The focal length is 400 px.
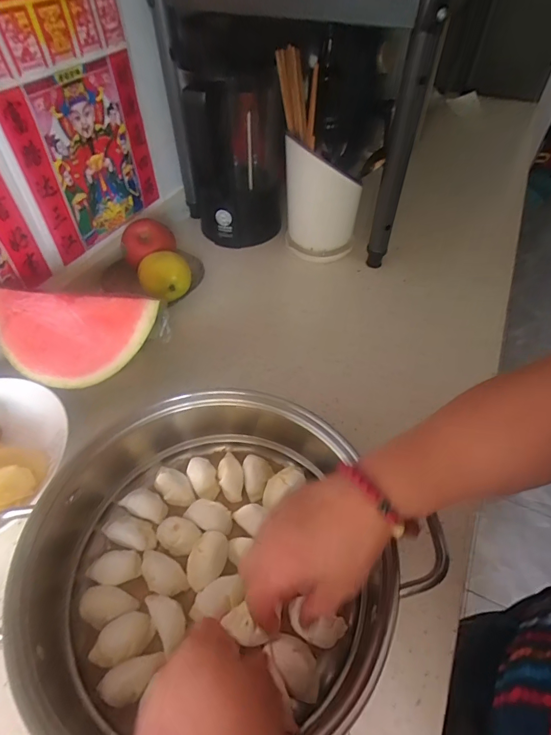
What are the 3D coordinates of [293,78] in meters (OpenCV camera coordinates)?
(0.023, -0.376, 0.518)

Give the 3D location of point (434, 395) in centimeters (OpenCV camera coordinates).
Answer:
(19.7, 3.5, 49.2)

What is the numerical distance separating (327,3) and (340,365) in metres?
0.405

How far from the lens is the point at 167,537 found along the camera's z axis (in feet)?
1.202

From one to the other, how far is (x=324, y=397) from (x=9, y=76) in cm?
48.6

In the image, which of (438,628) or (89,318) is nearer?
(438,628)

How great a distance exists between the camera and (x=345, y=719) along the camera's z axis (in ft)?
0.810

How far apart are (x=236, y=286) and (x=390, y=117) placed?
515 mm

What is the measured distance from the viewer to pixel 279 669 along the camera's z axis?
29.9cm

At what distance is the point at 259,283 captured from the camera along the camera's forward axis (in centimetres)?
63.3

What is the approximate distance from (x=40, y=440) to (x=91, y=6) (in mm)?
503

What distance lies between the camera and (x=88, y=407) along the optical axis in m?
0.508

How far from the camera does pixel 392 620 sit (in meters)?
0.278

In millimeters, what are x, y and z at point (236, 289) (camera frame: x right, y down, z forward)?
(-61, -122, 624)

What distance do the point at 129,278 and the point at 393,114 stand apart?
1.978 ft

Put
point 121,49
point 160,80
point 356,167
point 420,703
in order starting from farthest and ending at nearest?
1. point 356,167
2. point 160,80
3. point 121,49
4. point 420,703

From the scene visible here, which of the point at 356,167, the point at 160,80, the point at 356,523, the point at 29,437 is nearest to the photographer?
the point at 356,523

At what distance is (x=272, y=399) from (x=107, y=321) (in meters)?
0.210

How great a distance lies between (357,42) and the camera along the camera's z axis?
0.556 meters

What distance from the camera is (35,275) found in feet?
1.726

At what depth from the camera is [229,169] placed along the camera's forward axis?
0.589 metres

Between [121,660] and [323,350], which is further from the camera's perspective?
[323,350]
